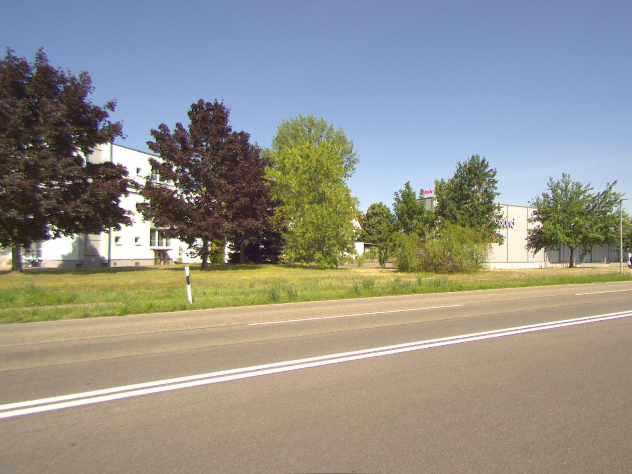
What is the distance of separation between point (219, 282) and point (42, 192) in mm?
10336

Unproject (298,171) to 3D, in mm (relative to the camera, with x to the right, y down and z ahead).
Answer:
(-1280, -4816, 29771)

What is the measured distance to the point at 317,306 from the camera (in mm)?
9983

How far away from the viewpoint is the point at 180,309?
32.5 ft

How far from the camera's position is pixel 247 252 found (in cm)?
3762

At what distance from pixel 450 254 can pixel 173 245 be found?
1005 inches

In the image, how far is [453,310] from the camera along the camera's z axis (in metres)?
8.83

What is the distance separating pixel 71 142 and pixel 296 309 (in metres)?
16.3

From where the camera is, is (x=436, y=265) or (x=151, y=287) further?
(x=436, y=265)

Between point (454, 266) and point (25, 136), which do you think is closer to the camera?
point (25, 136)

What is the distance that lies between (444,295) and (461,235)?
45.1 ft

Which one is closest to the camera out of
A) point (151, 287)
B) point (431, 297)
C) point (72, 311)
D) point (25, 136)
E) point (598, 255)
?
point (72, 311)

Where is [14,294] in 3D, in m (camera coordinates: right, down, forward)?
(-8.58, 1.57, 11.55)

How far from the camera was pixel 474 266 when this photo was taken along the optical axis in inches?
928

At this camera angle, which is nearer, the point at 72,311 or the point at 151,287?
the point at 72,311

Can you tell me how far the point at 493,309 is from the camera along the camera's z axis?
8.89 meters

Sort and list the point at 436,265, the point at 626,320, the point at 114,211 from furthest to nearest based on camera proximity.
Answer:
the point at 436,265 → the point at 114,211 → the point at 626,320

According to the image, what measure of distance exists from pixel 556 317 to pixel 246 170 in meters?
19.4

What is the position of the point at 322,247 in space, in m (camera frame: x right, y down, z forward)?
(0.54, 0.72, 28.21)

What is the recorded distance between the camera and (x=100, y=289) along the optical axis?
1545cm

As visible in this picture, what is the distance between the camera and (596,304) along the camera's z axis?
9450mm

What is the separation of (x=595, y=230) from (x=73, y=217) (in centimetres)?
3859

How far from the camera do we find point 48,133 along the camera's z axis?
17995 mm
